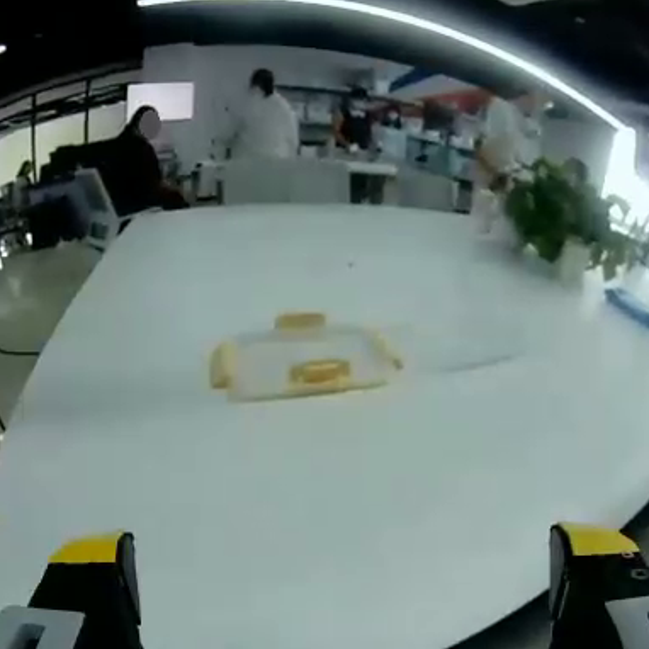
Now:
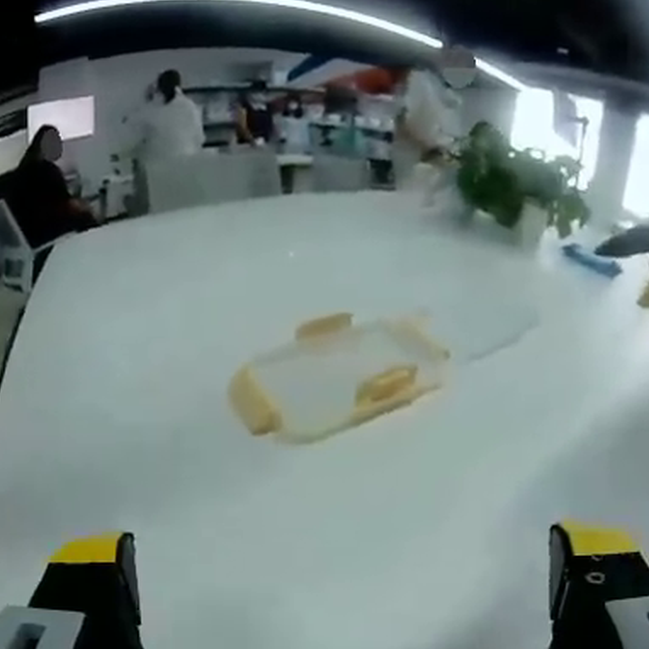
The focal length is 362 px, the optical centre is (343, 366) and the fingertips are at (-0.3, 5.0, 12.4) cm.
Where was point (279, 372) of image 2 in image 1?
[253, 350]
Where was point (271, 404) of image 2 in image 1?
[228, 369]
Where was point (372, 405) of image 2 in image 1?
[305, 385]
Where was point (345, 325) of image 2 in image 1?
[319, 323]
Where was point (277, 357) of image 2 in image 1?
[258, 339]
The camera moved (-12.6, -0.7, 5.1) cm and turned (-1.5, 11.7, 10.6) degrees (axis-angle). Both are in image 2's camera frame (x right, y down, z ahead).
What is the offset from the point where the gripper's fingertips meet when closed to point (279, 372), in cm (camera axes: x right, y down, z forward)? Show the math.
Same point in image 1: (253, 350)
Lens distortion: small
With the camera's turn undone = (253, 350) rotated by (1.5, -11.7, -10.6) degrees = (167, 364)
Shift in x = 167 - 279 = -112 px
Pixels from centre = 167 - 343 = -176 px
Depth = (focal length * move right - pixels from centre * move ahead) / shift = (362 * (-12.6) - (-176) * 5.1) / (-112) = (-4561.2 - (-897.6)) / (-112) = -3663.6 / (-112) = 32.7 cm
Right of the camera = (x - centre x) * depth / focal length = (279 - 343) * 32.7 / 362 = -5.8 cm
Down from the camera = (y - centre y) * depth / focal length = (372 - 366) * 32.7 / 362 = 0.5 cm
From the fingertips = (right, down, depth) - fingertips = (-5.8, 0.5, 32.7) - (-0.3, 5.0, 12.4) = (-5.5, -4.5, 20.3) cm
Between the fingers? no
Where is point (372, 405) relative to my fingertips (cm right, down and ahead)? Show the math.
Same point in image 1: (305, 385)
Lens distortion: small
With the camera's turn undone = (305, 385) rotated by (1.5, -11.7, -10.6) degrees = (232, 390)
Shift in x = 232 - 372 = -140 px
Pixels from centre = 232 - 343 = -111 px
Depth = (focal length * move right - pixels from centre * move ahead) / shift = (362 * (-12.6) - (-111) * 5.1) / (-140) = (-4561.2 - (-566.1)) / (-140) = -3995.1 / (-140) = 28.5 cm
Right of the camera = (x - centre x) * depth / focal length = (372 - 343) * 28.5 / 362 = 2.3 cm
Down from the camera = (y - centre y) * depth / focal length = (405 - 366) * 28.5 / 362 = 3.1 cm
From the fingertips = (right, down, depth) - fingertips = (2.3, 3.1, 28.5) - (-0.3, 5.0, 12.4) = (2.6, -1.9, 16.1) cm
Between the fingers? no
